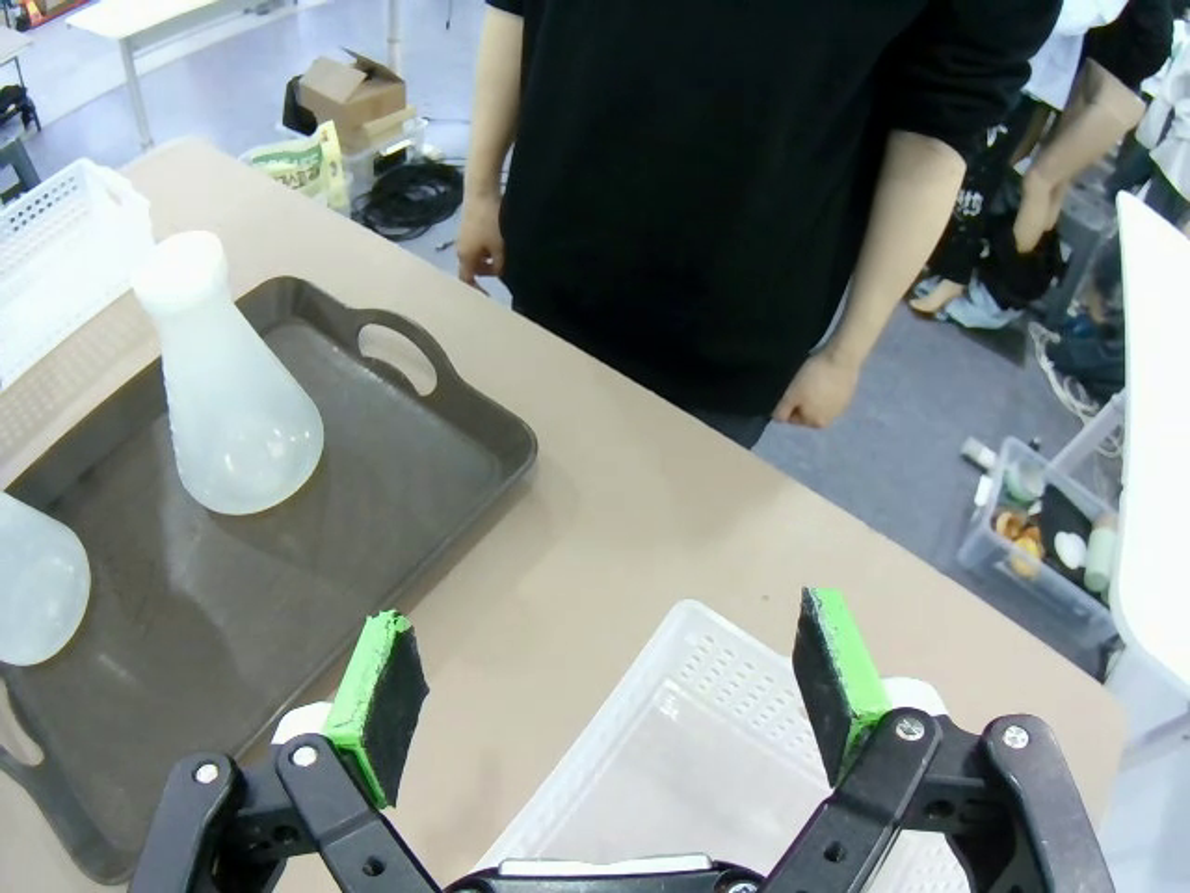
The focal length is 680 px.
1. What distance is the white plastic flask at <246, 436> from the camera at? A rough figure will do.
Relative to the camera, the white plastic flask at <246, 436> sits at a depth of 14 inches.
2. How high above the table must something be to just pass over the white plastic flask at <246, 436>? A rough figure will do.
The top of the white plastic flask at <246, 436> is 7 inches above the table.
